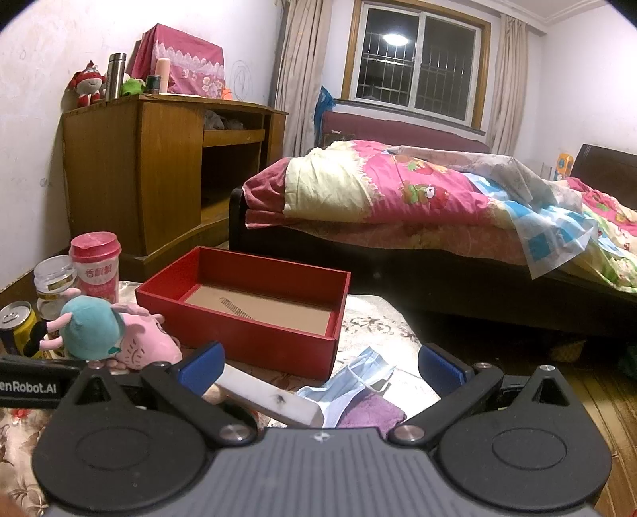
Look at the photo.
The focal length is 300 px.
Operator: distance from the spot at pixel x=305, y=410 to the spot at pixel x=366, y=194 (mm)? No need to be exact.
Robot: 469 millimetres
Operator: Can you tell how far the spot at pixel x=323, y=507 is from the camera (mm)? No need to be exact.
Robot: 37 millimetres
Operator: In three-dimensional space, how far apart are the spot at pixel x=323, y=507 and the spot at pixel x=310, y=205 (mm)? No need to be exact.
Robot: 590 millimetres
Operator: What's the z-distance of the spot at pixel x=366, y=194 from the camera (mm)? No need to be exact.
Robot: 582 millimetres
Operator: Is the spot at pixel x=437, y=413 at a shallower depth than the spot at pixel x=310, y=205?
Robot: Yes
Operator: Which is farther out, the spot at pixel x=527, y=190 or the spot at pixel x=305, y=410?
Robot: The spot at pixel x=527, y=190
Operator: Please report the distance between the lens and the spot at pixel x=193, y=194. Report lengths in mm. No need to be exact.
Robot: 1014 millimetres
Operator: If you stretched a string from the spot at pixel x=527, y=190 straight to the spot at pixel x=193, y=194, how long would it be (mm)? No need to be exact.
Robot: 1093 millimetres
